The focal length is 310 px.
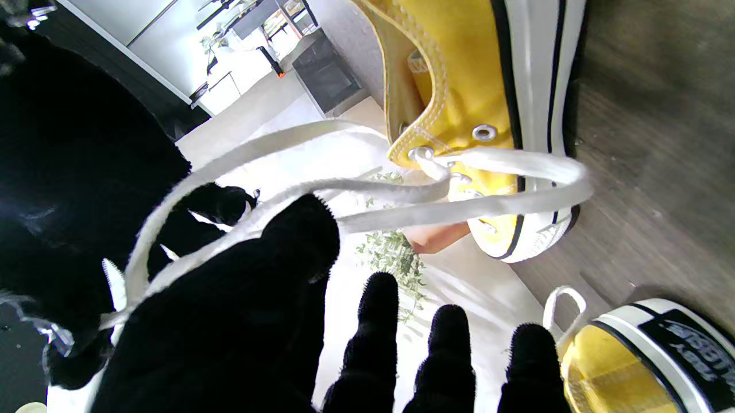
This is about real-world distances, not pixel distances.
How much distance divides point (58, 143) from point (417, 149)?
14.8 centimetres

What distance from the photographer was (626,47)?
0.300 feet

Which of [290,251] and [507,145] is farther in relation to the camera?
[507,145]

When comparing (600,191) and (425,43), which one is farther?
(600,191)

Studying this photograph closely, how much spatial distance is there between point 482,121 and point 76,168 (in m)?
0.167

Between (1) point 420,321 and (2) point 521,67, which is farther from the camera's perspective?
(1) point 420,321

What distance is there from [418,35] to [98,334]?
0.172m

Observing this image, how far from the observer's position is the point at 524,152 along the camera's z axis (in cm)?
11.7

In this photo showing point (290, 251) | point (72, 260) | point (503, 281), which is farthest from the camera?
point (503, 281)

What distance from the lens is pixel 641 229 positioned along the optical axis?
0.135 m

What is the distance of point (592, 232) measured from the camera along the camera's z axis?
0.579 ft

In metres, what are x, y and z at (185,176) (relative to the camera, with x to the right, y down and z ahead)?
(-0.086, -0.024, 0.158)

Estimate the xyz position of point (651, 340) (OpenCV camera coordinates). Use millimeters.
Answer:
(130, 51, 135)

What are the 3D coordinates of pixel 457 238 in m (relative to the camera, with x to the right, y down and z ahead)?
(0.161, 0.024, 0.495)

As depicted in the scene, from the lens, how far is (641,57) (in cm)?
8.9

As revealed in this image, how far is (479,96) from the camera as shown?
10.5cm

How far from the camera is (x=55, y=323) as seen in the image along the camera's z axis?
12.1 cm

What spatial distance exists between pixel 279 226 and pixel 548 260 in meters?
0.277

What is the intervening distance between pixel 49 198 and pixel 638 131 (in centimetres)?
22.8

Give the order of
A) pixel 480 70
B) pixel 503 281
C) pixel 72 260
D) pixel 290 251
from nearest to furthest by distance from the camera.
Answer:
pixel 290 251, pixel 480 70, pixel 72 260, pixel 503 281

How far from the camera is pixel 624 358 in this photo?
13.8 cm

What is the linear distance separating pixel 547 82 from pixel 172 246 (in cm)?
18.2

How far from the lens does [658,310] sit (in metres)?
0.143
